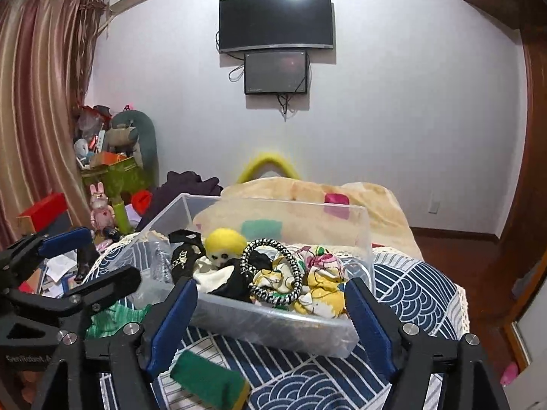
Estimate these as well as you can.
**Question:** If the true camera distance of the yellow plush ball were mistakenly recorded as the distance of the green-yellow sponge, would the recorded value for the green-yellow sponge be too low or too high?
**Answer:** Too high

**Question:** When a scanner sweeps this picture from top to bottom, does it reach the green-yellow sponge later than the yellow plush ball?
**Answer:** Yes

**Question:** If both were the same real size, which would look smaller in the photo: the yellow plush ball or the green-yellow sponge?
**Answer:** The yellow plush ball

